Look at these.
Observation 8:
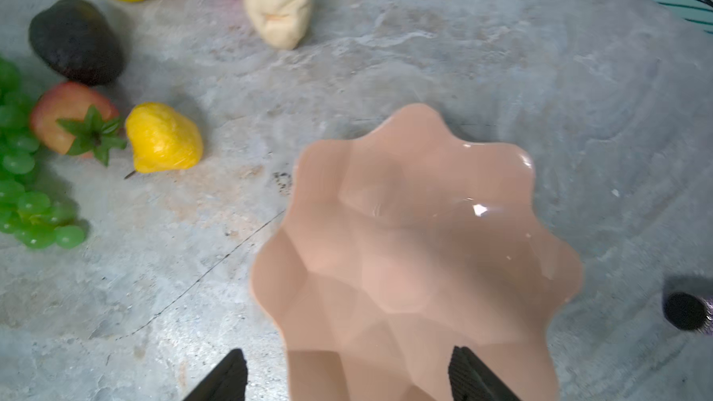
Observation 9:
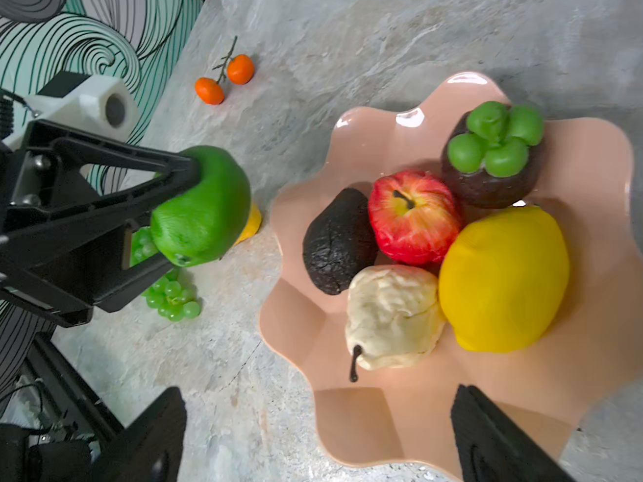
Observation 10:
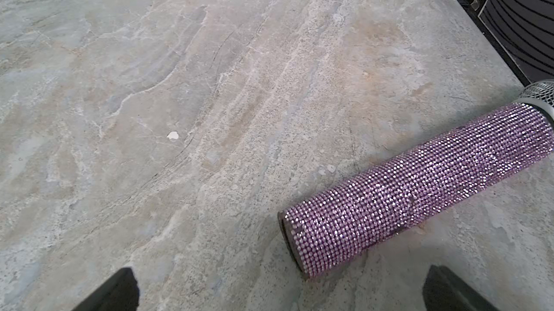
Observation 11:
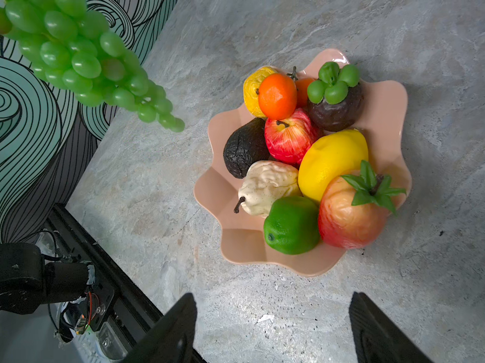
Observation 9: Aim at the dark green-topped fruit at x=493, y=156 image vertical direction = up
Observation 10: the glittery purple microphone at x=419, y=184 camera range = 16.5 cm
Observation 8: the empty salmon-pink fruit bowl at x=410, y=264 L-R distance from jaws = right: 6.4 cm
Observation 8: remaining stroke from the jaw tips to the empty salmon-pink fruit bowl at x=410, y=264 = 15.2 cm
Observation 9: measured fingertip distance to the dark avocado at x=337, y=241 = 15.0 cm
